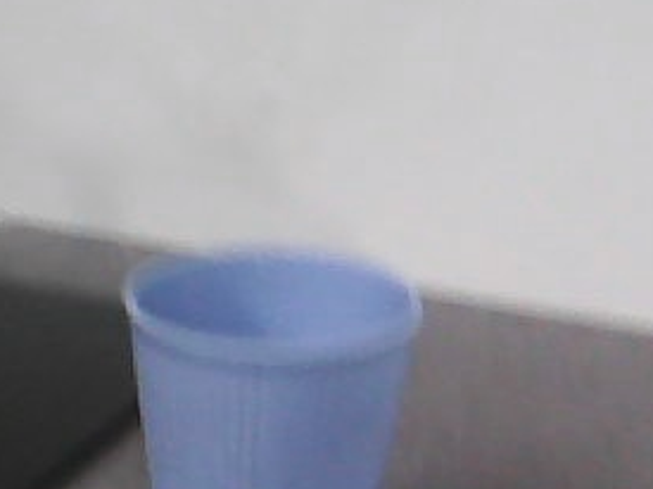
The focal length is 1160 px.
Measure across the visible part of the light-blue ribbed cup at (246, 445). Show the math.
Actual size: about 6.9 cm
Endpoints: (149, 459), (392, 425)
Apparent size = sqrt((392 - 149)^2 + (459 - 425)^2) = 245 px
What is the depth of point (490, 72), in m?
0.581
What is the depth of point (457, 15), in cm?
57.6
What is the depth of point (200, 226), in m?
0.658
